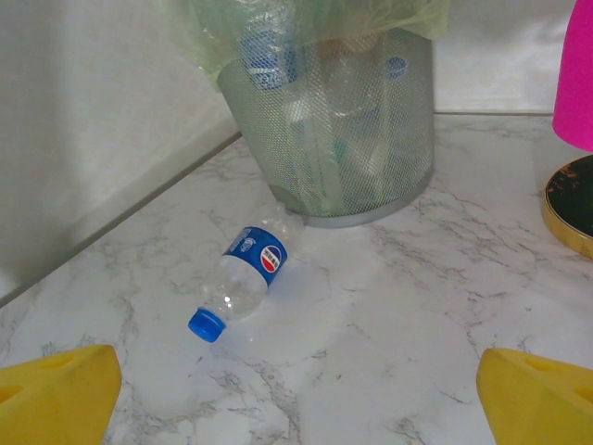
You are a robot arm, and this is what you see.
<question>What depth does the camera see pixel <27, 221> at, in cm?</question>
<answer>58.1 cm</answer>
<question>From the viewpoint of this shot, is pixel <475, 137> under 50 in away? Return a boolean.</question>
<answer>true</answer>
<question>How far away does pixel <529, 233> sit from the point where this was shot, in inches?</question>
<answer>13.1 in</answer>
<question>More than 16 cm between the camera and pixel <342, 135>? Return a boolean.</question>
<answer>true</answer>
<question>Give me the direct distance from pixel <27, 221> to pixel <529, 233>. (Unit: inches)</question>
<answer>27.3 in</answer>
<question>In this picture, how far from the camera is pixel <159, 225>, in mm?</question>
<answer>564 mm</answer>
